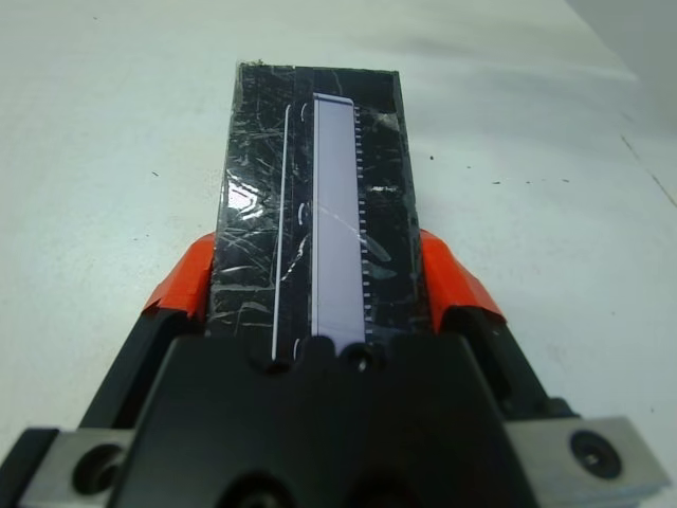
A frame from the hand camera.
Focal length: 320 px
(1) Quick one: how much further out is the point at (306, 25) than the lid near (312, 211)?
Solution: 4.1 in
(2) How far is the point at (399, 191) from me, looking through this camera?
Solution: 4.3 in
(3) Depth estimate for the point at (395, 135), please.
Solution: 4.6 in
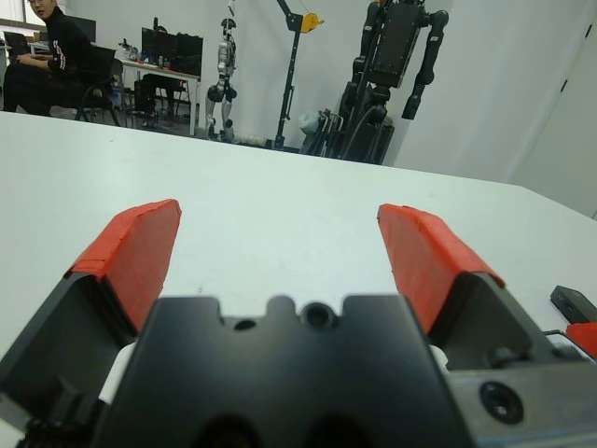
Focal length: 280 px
(4) Quick one: how much further out is the point at (103, 196) than the point at (20, 309)?
Solution: 5.6 in
(5) How far is the point at (481, 29) from me, looking through this camera?
Solution: 96.1 in
(6) Depth estimate for the point at (213, 262), please.
Solution: 9.6 in
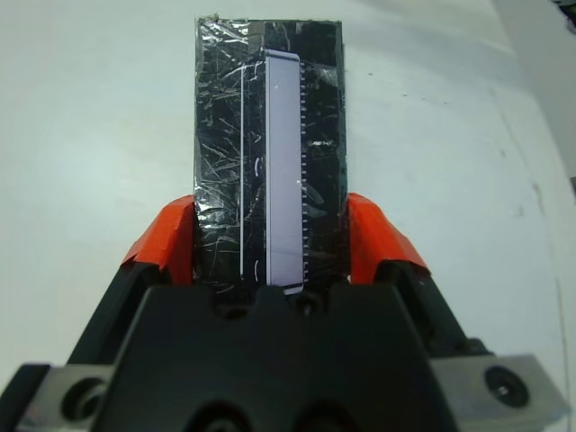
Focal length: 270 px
(7) Quick one: how much further out is the point at (454, 137) than the lid near (268, 134)?
Solution: 3.6 in
(8) How far is the point at (558, 69) from me, looking through this camera?
Solution: 10.8 in
(9) Depth estimate for the point at (486, 58), please.
Solution: 10.5 in
